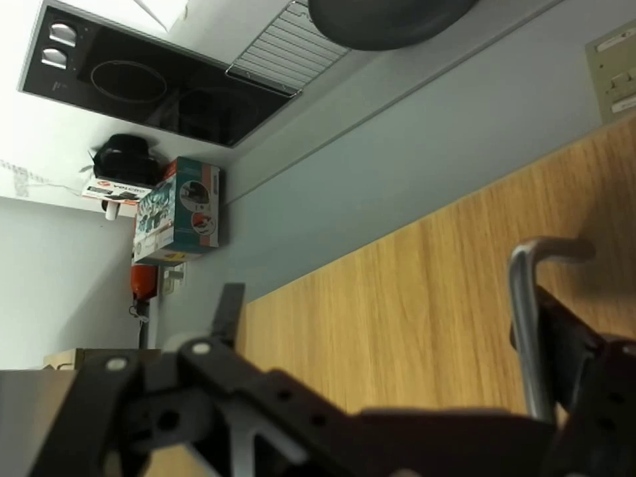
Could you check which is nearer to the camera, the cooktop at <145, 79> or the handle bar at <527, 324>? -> The handle bar
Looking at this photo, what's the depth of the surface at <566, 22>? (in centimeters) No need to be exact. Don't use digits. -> Sixty-seven centimetres
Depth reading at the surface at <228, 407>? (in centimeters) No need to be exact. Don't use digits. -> Nine centimetres
